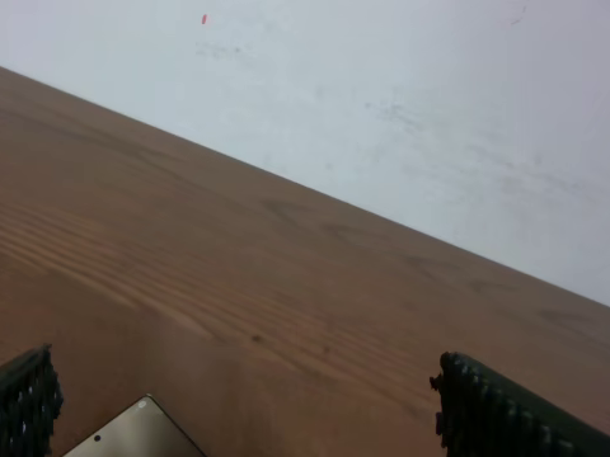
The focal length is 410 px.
Hey, is the phone located at (142, 433) within 10 in of your fingertips right now? True or false?
Answer: True.
